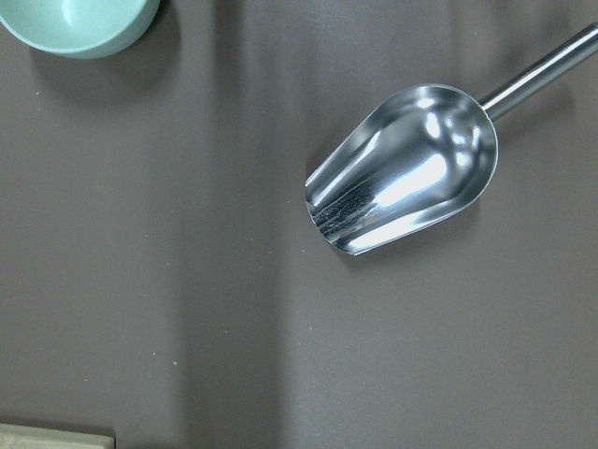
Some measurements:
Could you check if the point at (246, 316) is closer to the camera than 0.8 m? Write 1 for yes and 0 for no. 1
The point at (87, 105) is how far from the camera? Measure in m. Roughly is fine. ~0.37 m
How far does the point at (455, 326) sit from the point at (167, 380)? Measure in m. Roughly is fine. ~0.24 m
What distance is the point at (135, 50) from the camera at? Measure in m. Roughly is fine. ~0.37 m
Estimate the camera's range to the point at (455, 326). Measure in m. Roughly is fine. ~0.34 m
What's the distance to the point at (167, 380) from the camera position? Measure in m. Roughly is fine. ~0.36 m
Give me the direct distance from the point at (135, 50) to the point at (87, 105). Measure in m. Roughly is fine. ~0.06 m
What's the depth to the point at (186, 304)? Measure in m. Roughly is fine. ~0.36 m
